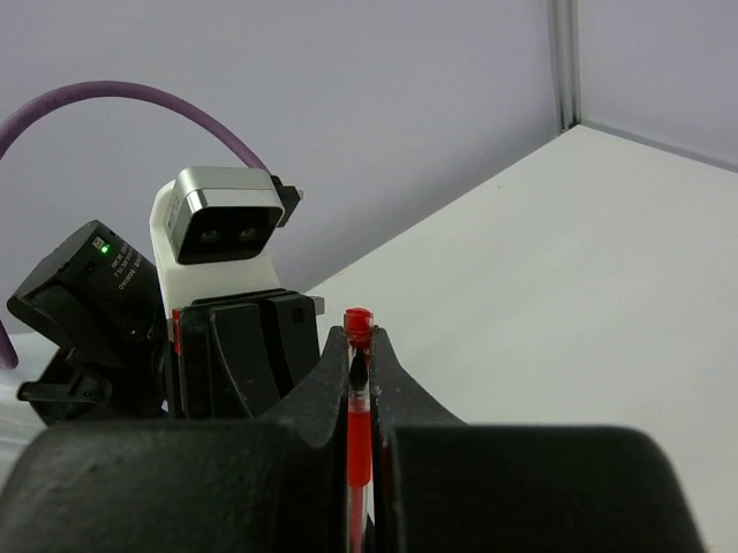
Okay, the point at x=111, y=131 versus the point at x=691, y=454: which one's closer to the camera?
The point at x=691, y=454
I need to know: is the point at x=164, y=153 over 30 cm from the camera?
Yes
In this picture, how far from the camera is the point at x=725, y=376?
Around 40.7 cm
Give me the depth of the point at x=250, y=110.
Around 58.7 cm
In this picture, how far from the camera is the point at x=178, y=283?
Around 19.7 cm
